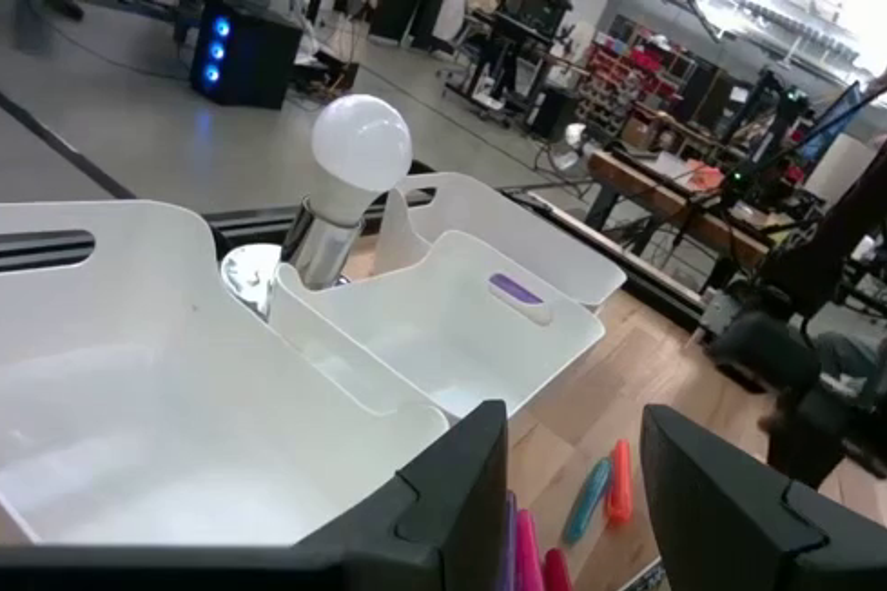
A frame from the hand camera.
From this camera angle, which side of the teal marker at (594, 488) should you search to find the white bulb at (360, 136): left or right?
left
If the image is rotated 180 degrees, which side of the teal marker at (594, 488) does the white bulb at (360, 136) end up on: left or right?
right
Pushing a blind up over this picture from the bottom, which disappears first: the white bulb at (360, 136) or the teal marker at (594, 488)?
the teal marker
